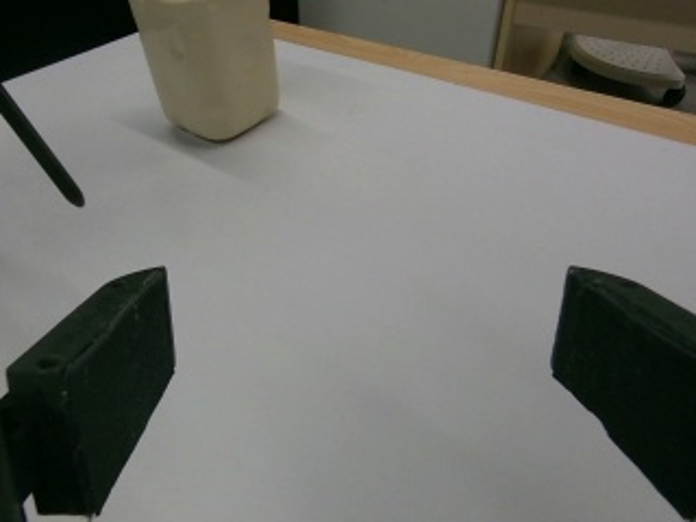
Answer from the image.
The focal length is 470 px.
- In this picture, how far from the camera is the surface at (547, 38)? In centimetres, please. Answer in a sentence.
- The distance from the camera to the surface at (547, 38) is 167.6 centimetres.
- Measure the straight-line distance from the surface at (251, 316) to the surface at (325, 496). In centimetres, please. Answer in a sentence.
- The surface at (251, 316) and the surface at (325, 496) are 9.9 centimetres apart.
- Give the depth of the surface at (325, 496) relative to the camera. In centimetres, please. Answer in a sentence.
- The estimated depth of the surface at (325, 496) from the camera is 18.1 centimetres.
- What distance is the surface at (77, 94) from the camera at? In centimetres, please. Answer in a sentence.
- The distance between the lens and the surface at (77, 94) is 45.4 centimetres.
- The surface at (96, 373) — depth? In centimetres, please. Answer in a sentence.
- In camera coordinates, the surface at (96, 373) has a depth of 6.7 centimetres.
- What distance is the surface at (483, 222) from the camera at? In centimetres, please. Answer in a sentence.
- The z-distance from the camera to the surface at (483, 222) is 29.5 centimetres.
